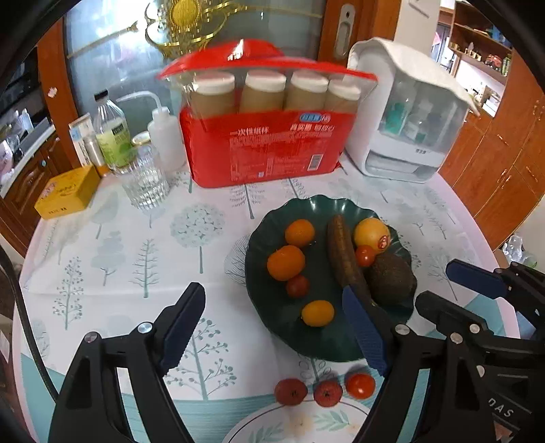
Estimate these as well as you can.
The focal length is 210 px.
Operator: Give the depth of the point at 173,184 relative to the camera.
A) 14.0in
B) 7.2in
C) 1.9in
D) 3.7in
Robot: A)
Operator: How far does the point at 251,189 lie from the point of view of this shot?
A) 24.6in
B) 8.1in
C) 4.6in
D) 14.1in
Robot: D)
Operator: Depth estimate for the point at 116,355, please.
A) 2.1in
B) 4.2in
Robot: A)
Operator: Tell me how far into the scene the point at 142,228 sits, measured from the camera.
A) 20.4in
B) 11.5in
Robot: B)
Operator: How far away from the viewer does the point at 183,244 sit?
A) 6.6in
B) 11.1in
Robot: B)
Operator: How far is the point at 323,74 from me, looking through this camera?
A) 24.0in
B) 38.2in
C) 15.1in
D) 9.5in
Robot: D)
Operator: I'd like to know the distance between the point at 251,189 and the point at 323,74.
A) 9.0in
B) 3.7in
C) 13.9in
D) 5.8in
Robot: A)
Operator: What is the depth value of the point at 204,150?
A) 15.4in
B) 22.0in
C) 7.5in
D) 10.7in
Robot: D)
